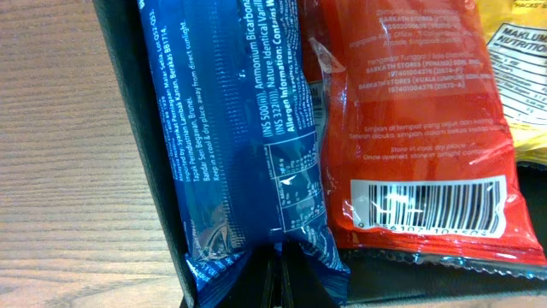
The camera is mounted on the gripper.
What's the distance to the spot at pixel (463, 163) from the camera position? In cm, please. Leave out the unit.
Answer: 7.6
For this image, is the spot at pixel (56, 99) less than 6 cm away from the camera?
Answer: no
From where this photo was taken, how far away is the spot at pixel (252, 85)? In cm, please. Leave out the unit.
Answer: 7.2
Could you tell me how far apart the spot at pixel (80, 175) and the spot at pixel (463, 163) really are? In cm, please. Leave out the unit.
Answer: 19.0
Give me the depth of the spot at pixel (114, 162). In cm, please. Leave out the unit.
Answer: 16.0
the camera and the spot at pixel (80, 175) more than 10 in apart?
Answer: no
